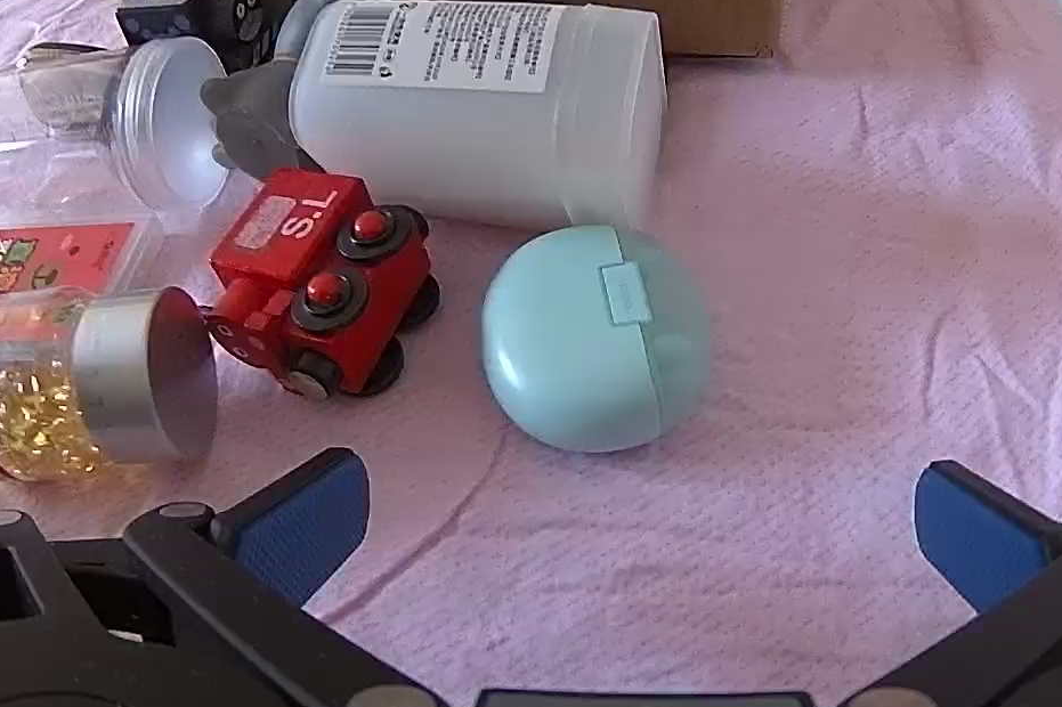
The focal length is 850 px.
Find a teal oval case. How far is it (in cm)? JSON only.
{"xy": [594, 334], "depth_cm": 17.6}
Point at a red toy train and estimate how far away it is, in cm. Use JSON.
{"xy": [321, 283], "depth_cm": 17.5}
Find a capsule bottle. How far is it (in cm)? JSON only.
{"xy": [47, 385], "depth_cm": 14.8}
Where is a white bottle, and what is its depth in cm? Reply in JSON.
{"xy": [480, 106], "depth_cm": 17.8}
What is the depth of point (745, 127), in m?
0.256
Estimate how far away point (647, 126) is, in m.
0.198
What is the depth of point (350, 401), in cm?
19.0
